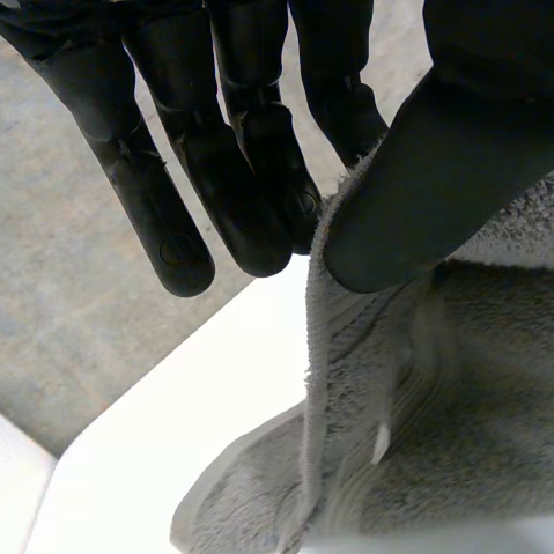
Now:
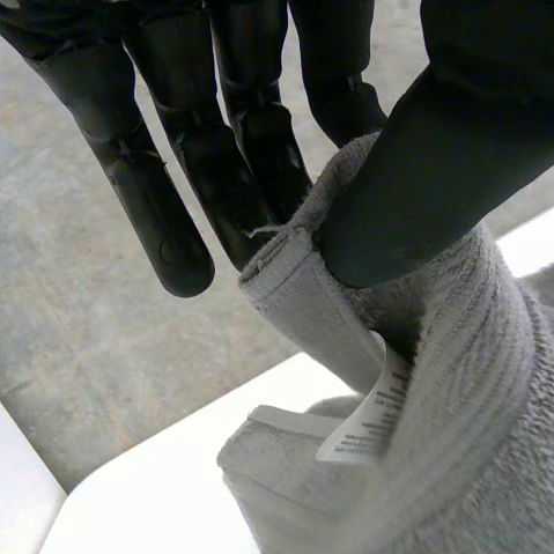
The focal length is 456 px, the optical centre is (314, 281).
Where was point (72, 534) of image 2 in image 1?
[68, 483]
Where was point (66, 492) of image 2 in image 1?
[56, 457]
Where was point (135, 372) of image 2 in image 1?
[94, 340]
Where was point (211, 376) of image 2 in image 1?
[166, 328]
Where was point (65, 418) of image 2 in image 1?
[38, 394]
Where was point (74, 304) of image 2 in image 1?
[19, 289]
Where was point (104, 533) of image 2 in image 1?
[95, 473]
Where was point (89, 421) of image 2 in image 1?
[62, 393]
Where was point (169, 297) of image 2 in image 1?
[108, 264]
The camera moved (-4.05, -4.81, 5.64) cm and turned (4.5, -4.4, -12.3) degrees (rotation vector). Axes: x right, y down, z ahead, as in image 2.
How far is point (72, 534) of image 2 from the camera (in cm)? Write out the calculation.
Same point in image 1: (68, 483)
Lens distortion: small
Without the rotation = (68, 483) rotated by (-4.5, 4.4, 12.3) degrees = (64, 464)
Shift in y = 464 - 534 = -70 px
Pixels from centre = 464 - 281 = 183 px
Depth = (focal length * move down - pixels from centre * move ahead) / shift = (456 * (-4.81) - 183 * 5.64) / (-70) = (-2193.36 - 1032.12) / (-70) = -3225.48 / (-70) = 46.1 cm
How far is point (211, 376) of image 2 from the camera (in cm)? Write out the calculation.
Same point in image 1: (166, 328)
Lens distortion: small
Without the rotation = (166, 328) rotated by (-4.5, 4.4, 12.3) degrees = (192, 334)
Shift in y = 334 - 376 = -42 px
Pixels from centre = 334 - 281 = 53 px
Depth = (focal length * move down - pixels from centre * move ahead) / shift = (456 * (-4.81) - 53 * 5.64) / (-42) = (-2193.36 - 298.92) / (-42) = -2492.28 / (-42) = 59.3 cm
